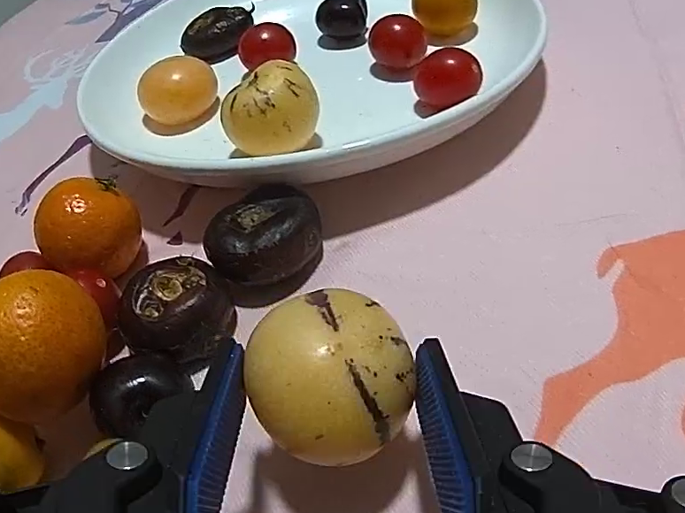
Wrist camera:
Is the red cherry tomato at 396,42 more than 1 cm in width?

Yes.

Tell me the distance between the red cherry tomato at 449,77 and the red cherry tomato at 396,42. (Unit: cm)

5

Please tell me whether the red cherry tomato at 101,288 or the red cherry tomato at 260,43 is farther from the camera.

red cherry tomato at 260,43

